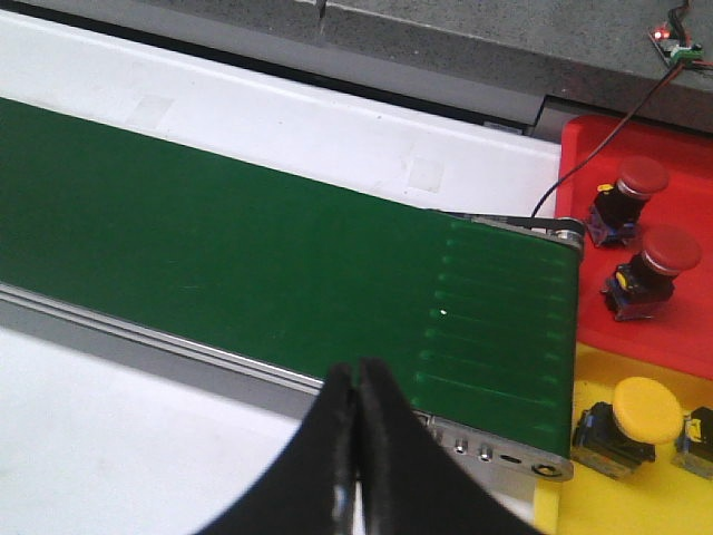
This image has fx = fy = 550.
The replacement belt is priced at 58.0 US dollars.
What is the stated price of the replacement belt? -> 58.0 US dollars
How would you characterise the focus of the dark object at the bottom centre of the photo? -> Blurred and out of focus
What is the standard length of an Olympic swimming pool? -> An Olympic swimming pool is 50 metres long.
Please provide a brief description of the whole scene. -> A green conveyor belt with metal side rails extends across a white surface. To its right are a red tray and a yellow tray holding button-like parts with rounded caps and black bases. A dark gripper reaches in from the bottom, and a small circuit board with a wire is visible at the upper right.
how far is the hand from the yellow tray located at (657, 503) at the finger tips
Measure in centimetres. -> ~32.3 cm
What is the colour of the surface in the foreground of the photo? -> The surface in the foreground is white.
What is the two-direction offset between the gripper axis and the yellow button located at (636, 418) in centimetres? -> 15.0 cm right; 11.8 cm down
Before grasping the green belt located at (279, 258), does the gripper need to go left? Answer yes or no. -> yes
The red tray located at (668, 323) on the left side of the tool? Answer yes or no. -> no
